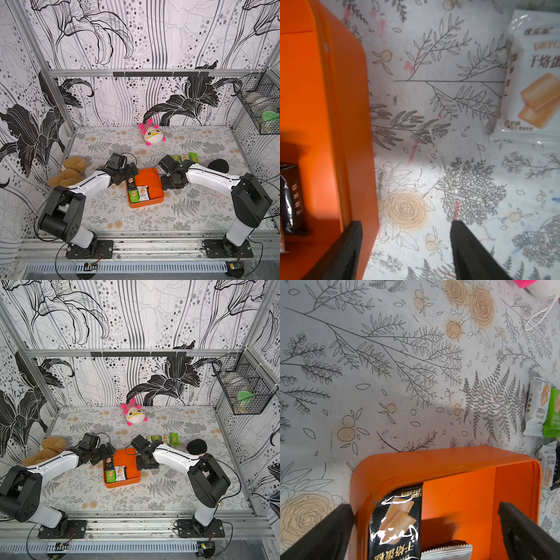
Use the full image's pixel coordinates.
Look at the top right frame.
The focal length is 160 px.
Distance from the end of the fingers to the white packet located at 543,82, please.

The gap is 0.124 m.

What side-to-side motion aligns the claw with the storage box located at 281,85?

My estimate is 0.107 m to the left.

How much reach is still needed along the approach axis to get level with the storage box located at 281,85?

Approximately 0.074 m.

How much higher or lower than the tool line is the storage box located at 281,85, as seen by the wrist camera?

Moving 0.068 m up aligns it.

